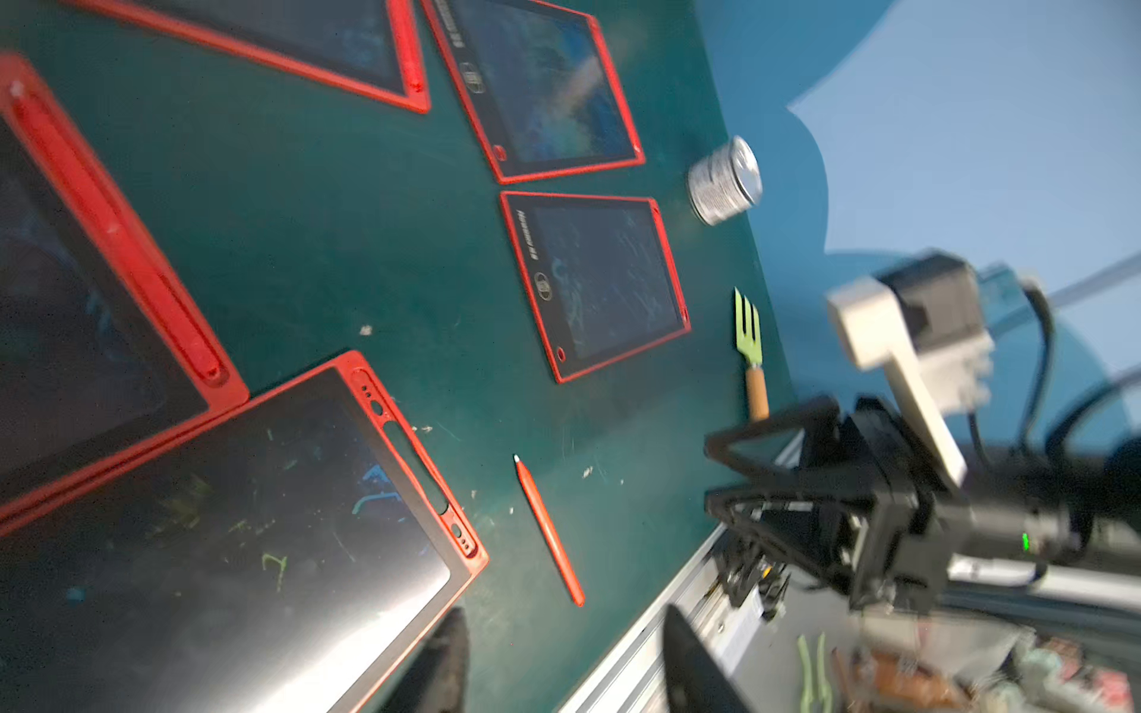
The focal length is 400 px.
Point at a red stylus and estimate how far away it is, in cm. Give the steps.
Position in the image: (520, 469)
Endpoints: (515, 455), (582, 606)
Apparent span = sqrt((582 - 515)^2 + (606 - 455)^2) = 165 px
Actual span: about 11.7 cm
Distance = focal length * actual span / apparent span = 400 * 11.7 / 165 = 28.4 cm
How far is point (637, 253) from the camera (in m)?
0.401
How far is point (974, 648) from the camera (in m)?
0.612
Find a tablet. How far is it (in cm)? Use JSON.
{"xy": [592, 248], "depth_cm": 35.5}
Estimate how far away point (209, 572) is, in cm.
16.5
